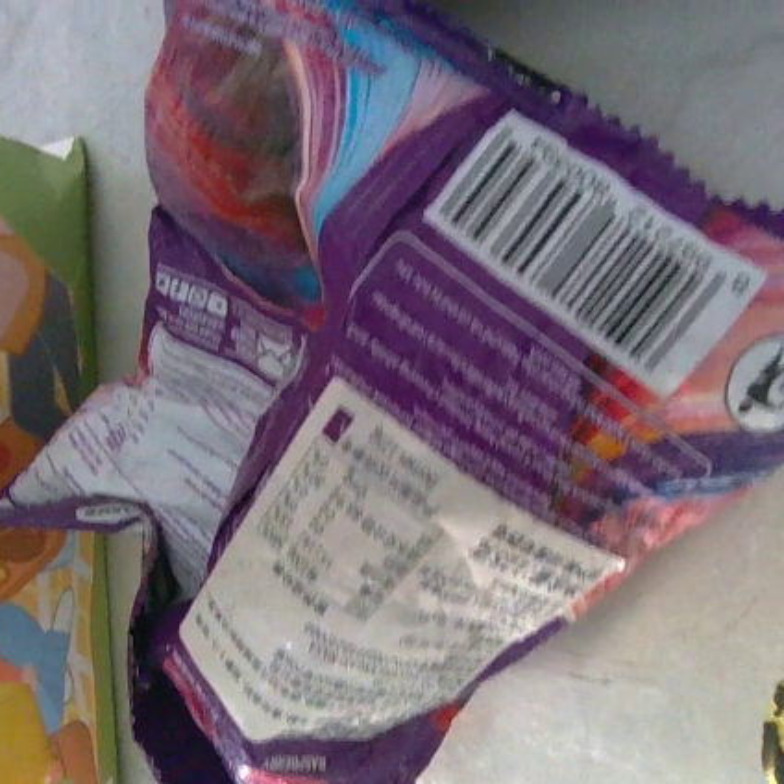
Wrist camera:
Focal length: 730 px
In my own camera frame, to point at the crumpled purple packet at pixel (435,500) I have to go up.
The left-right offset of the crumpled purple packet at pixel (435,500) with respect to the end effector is 0.004 m right.
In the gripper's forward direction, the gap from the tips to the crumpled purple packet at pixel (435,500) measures 0.009 m.
